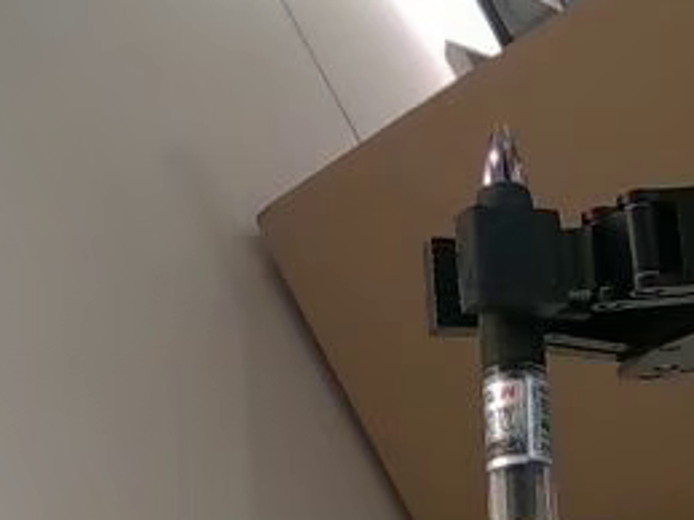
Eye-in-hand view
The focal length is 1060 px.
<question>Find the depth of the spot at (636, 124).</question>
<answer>86.1 centimetres.</answer>
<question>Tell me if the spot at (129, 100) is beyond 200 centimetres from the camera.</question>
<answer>No.</answer>
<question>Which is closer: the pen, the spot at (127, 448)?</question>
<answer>The pen.</answer>
